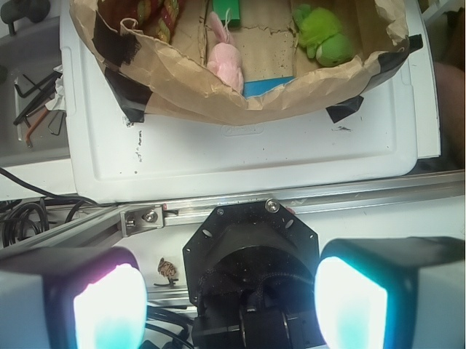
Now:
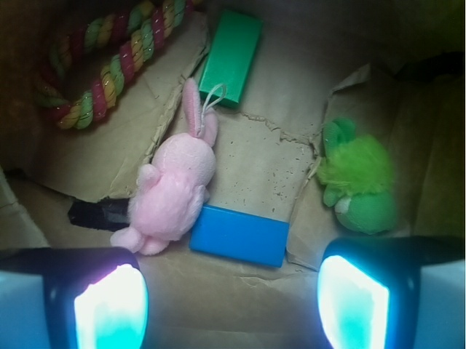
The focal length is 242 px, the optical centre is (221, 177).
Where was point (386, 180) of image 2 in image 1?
[335, 27]
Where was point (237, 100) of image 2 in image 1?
[239, 18]
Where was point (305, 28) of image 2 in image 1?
out of view
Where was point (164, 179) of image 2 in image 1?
[221, 66]
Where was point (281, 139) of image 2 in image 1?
[271, 33]
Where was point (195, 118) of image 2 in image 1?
[223, 32]
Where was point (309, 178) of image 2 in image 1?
[295, 47]
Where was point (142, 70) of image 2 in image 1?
[176, 24]
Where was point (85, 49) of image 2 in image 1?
[139, 22]
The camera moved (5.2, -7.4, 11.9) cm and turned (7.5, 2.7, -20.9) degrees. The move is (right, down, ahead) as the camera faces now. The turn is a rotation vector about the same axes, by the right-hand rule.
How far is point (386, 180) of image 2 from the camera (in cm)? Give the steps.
Same point in image 1: (335, 27)
Lens distortion: too large to triangulate
Estimated depth ≈ 13.3 cm
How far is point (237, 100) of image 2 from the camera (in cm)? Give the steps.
Same point in image 1: (239, 18)
Lens distortion: too large to triangulate
Estimated depth ≈ 15.7 cm
